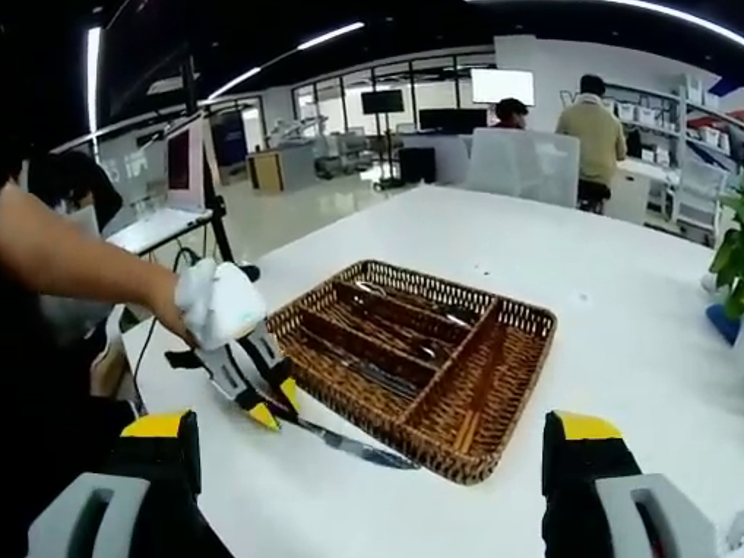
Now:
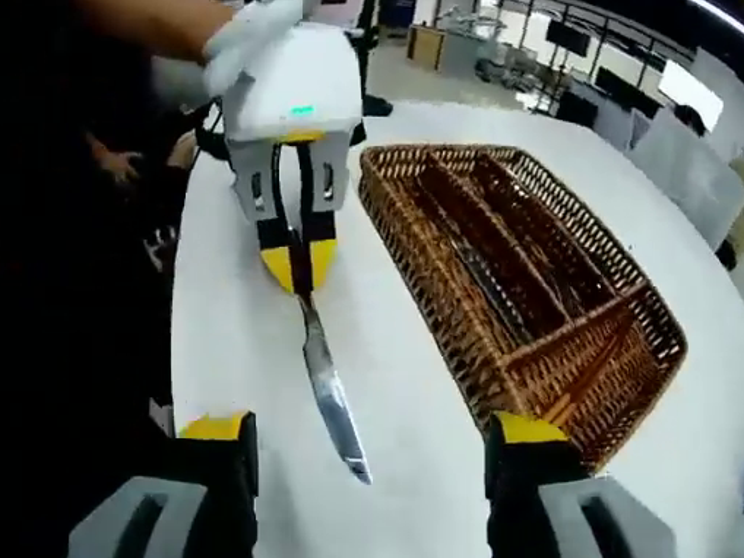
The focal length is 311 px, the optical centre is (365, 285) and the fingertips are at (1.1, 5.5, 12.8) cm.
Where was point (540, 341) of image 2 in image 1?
[420, 395]
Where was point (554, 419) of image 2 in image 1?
[468, 431]
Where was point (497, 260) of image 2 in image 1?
[378, 357]
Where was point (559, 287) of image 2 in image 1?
[429, 348]
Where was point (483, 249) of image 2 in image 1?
[366, 355]
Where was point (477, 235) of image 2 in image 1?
[358, 348]
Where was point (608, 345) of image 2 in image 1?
[489, 359]
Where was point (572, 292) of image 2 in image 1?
[441, 344]
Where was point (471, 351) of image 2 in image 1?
[382, 425]
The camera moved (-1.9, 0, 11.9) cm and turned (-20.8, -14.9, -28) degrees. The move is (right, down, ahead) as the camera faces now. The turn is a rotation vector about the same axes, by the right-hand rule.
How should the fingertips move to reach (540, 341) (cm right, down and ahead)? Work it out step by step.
Same point in image 1: (420, 395)
Lens distortion: too large to triangulate
Depth ≈ 18.2 cm
Right of the camera ≈ 11.7 cm
Down from the camera ≈ 3.8 cm
Offset = (right, down, depth) - fingertips = (11.7, 3.8, 18.2) - (1.1, 5.5, 12.8) = (10.6, -1.7, 5.4) cm
Would the fingertips close on that exact spot? no
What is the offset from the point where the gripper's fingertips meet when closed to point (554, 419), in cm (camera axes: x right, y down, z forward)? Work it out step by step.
Same point in image 1: (468, 431)
Lens distortion: too large to triangulate
Depth ≈ 18.5 cm
Right of the camera ≈ 14.2 cm
Down from the camera ≈ 10.1 cm
Offset = (right, down, depth) - fingertips = (14.2, 10.1, 18.5) - (1.1, 5.5, 12.8) = (13.1, 4.6, 5.7) cm
Would the fingertips close on that exact spot? no
